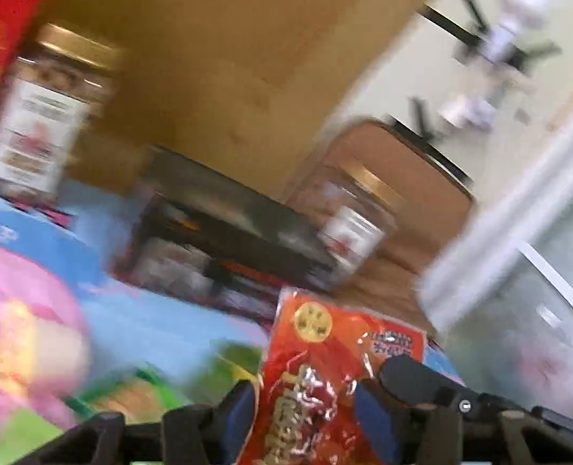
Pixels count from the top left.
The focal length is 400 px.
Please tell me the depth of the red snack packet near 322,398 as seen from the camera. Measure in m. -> 0.146 m.
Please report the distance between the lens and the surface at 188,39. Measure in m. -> 0.398 m.
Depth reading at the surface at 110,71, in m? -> 0.294 m.
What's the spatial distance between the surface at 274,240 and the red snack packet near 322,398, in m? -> 0.199 m.
